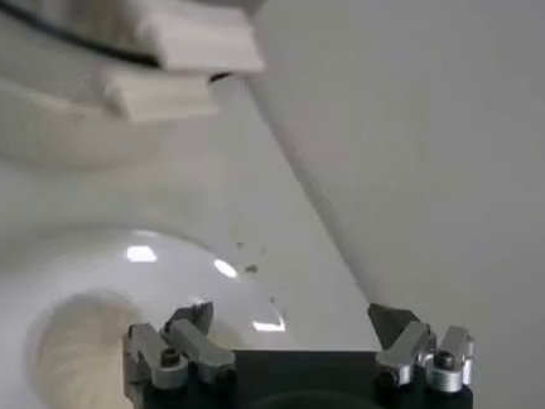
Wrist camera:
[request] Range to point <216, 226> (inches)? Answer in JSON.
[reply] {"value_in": 16.6}
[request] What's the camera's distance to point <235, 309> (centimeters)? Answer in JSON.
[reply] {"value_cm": 37.9}
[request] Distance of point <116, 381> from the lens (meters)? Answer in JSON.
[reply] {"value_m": 0.297}
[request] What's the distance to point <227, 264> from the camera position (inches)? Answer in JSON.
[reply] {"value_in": 15.3}
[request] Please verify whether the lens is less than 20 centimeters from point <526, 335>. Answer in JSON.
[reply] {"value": false}
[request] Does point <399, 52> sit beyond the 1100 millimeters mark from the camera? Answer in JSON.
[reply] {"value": false}
